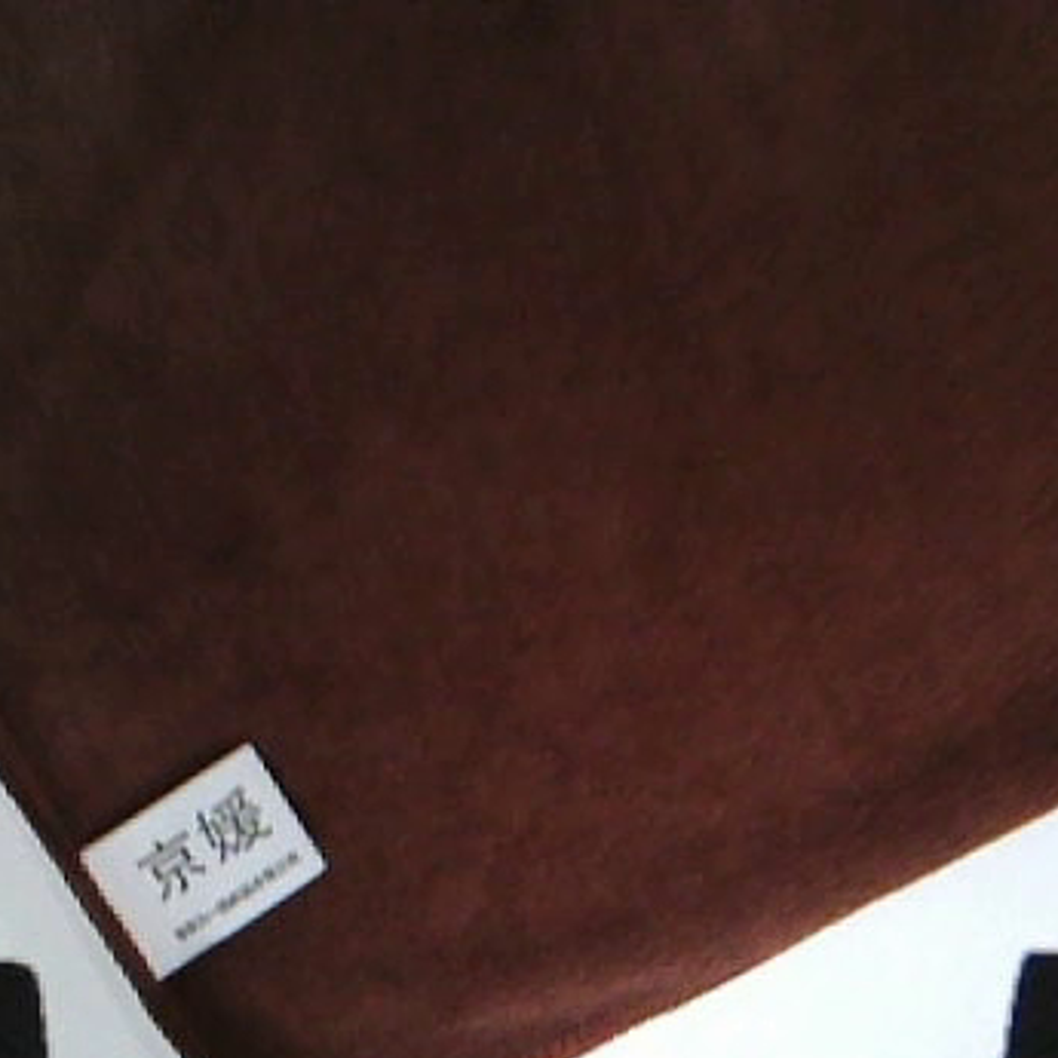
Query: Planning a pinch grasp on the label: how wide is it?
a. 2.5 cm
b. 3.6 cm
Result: b
